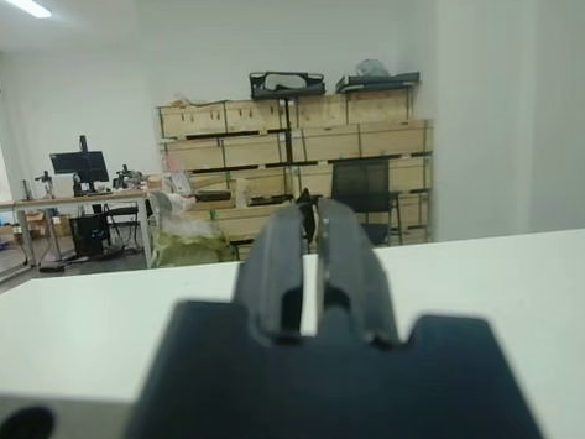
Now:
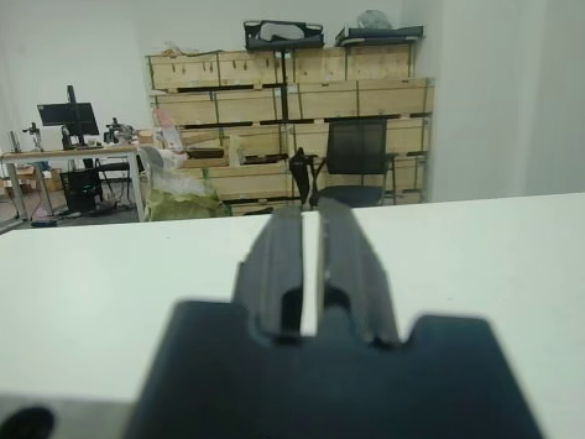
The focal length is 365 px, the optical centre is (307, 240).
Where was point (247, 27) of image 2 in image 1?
[253, 78]
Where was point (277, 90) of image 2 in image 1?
[282, 135]
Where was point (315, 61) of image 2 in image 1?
[317, 107]
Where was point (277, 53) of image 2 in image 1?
[281, 101]
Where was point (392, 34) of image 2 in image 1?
[390, 80]
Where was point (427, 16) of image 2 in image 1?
[422, 62]
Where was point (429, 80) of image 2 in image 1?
[428, 122]
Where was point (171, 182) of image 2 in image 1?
[179, 225]
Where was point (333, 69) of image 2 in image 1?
[334, 114]
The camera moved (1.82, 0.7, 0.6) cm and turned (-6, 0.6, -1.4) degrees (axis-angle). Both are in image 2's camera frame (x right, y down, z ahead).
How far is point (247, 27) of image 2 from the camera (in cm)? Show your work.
In image 1: (253, 78)
Lens distortion: small
Without the rotation = (253, 78) rotated by (6, -0.6, 1.4) degrees = (251, 28)
Shift in x = 251 - 247 = 4 px, too small to triangulate
Estimated depth ~ 242.8 cm
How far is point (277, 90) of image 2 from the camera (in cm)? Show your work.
In image 1: (282, 135)
Lens distortion: small
Without the rotation = (282, 135) rotated by (6, -0.6, 1.4) degrees = (280, 91)
Shift in x = 280 - 277 = 3 px, too small to triangulate
Estimated depth ~ 266.0 cm
